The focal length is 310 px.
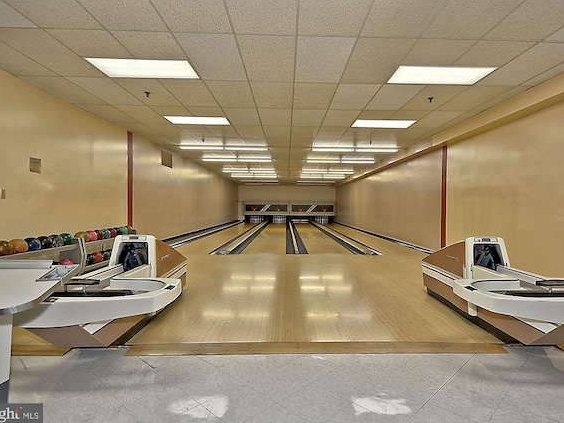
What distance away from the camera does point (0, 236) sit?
3.49 m

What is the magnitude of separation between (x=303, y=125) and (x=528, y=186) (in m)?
3.47

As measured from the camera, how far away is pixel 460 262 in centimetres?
305

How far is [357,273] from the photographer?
4744mm

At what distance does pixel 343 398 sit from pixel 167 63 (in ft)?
11.1

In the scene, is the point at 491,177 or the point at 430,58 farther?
the point at 491,177

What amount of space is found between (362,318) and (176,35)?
9.89 feet

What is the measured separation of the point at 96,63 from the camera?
11.0 feet

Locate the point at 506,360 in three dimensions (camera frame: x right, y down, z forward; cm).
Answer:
(153, 101, 205)

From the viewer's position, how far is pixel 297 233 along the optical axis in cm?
1149

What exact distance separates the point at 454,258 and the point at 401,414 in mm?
2063

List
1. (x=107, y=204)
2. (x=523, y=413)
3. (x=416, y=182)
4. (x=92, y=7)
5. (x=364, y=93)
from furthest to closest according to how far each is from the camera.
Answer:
1. (x=416, y=182)
2. (x=107, y=204)
3. (x=364, y=93)
4. (x=92, y=7)
5. (x=523, y=413)

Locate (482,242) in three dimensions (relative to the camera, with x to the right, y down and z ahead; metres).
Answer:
(1.99, 0.31, 3.00)

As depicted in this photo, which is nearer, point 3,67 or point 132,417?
point 132,417

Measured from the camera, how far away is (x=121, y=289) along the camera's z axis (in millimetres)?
2446

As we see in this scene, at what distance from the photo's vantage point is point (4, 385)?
5.66 ft

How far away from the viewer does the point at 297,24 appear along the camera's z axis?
254 cm

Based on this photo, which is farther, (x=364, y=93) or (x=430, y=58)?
(x=364, y=93)

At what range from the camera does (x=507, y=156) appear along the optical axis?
4.46 metres

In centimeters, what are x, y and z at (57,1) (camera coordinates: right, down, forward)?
(-164, -154, 235)

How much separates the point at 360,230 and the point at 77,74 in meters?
11.0

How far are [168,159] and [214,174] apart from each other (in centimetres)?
501

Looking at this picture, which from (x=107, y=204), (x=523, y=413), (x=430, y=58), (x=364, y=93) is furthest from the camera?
(x=107, y=204)
